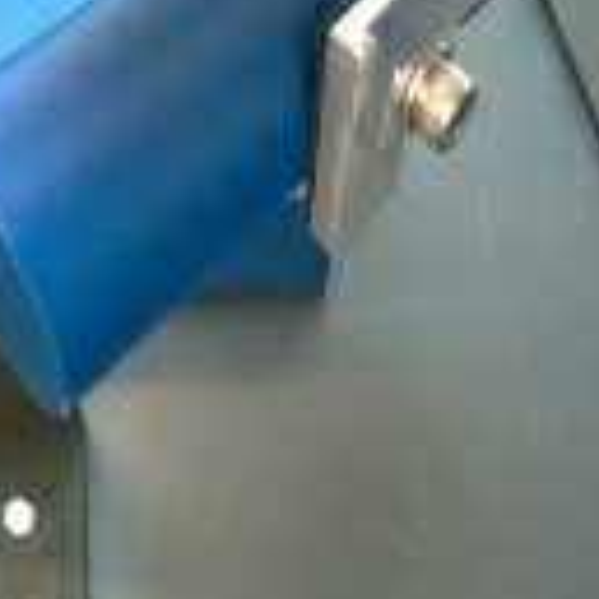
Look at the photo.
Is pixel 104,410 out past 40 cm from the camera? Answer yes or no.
no
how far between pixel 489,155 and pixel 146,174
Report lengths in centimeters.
around 27.9 cm
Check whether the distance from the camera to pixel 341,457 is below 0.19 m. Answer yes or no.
no
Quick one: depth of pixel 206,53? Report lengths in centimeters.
around 10.9 cm
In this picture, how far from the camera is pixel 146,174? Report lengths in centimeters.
around 10.3 cm
